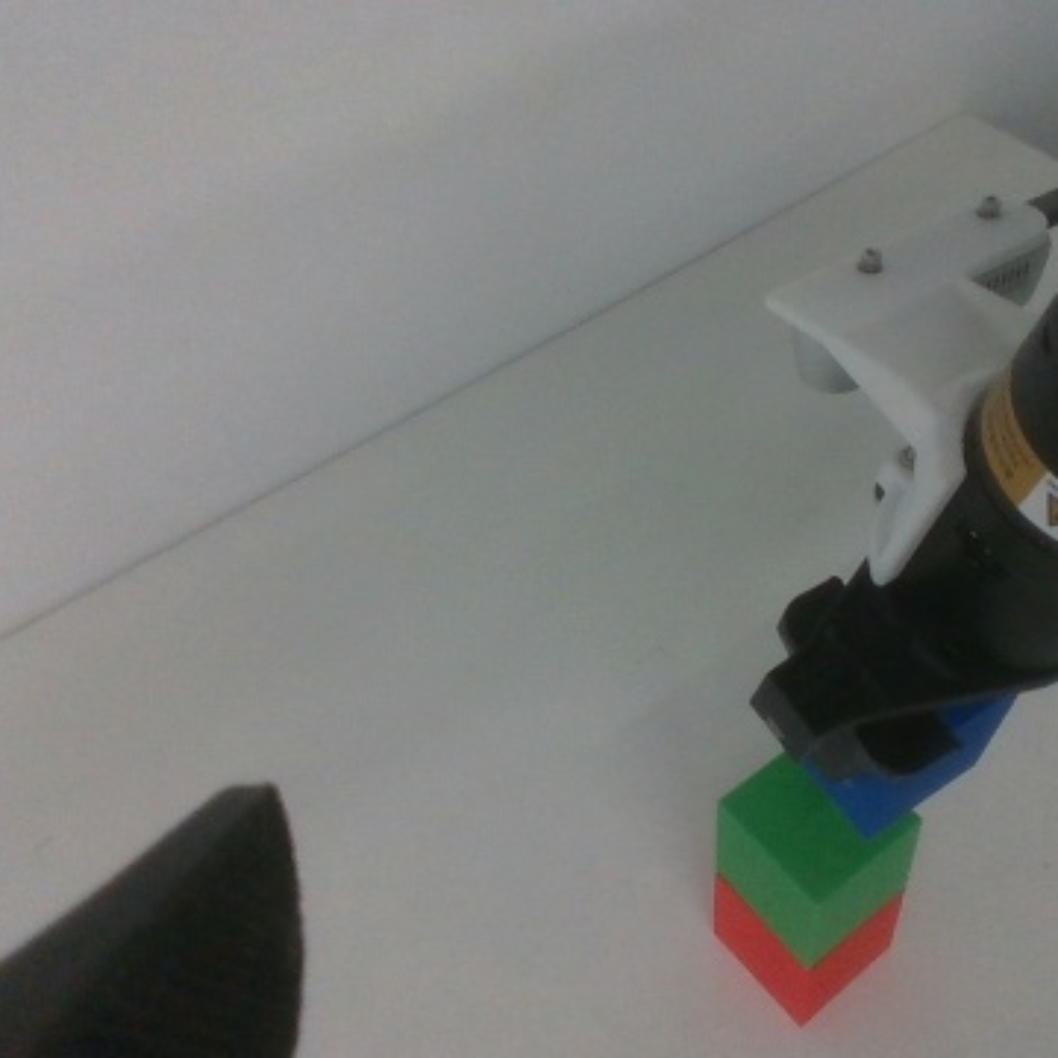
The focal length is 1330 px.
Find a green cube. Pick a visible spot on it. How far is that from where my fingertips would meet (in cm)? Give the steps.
Where the fingertips would meet: at (720, 855), depth ≈ 11.9 cm
Green cube: at (818, 877), depth ≈ 42.6 cm
Ahead = object depth - fingertip depth = 42.6 - 11.9 = 30.7 cm
Right of the fingertips ≈ 4.1 cm
Down from the fingertips ≈ 8.1 cm
Distance = √(ahead² + right² + down²) = √(30.7² + 4.1² + 8.1²) = 32.0 cm
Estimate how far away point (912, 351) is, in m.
0.31
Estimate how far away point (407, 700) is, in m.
0.62
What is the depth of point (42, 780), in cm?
60.1
